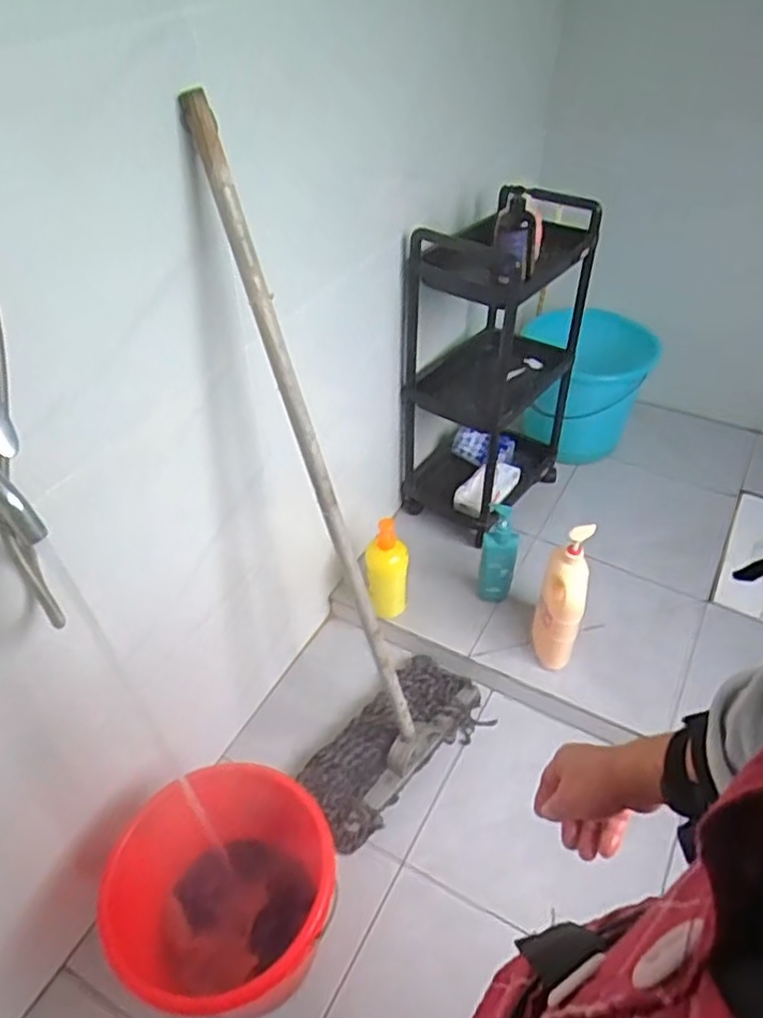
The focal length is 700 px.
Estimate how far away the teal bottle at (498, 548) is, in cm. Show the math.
Edges: (506, 505), (491, 602)
Actual size ≈ 19.1 cm
Apparent size = sqrt((506 - 491)^2 + (602 - 505)^2) = 98 px
Distance = focal length * actual size / apparent size = 700 * 19.1 / 98 = 136.4 cm
